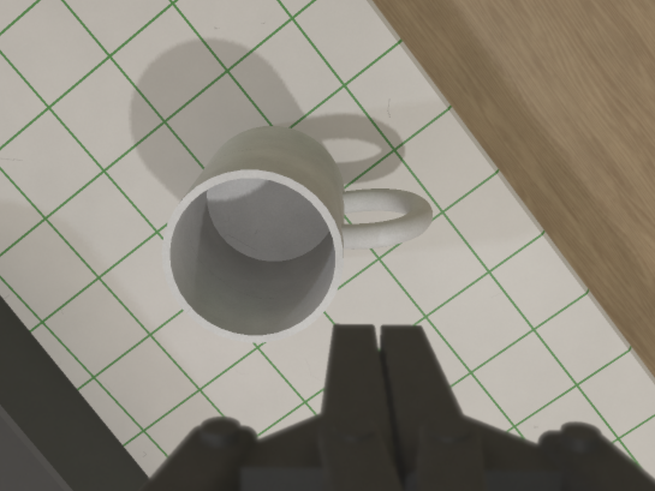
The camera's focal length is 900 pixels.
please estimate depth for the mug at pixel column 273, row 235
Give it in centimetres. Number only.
42.6
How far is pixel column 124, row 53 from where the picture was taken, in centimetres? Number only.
40.6
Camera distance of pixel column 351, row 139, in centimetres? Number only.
41.5
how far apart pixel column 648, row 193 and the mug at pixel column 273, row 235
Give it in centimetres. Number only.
72.6
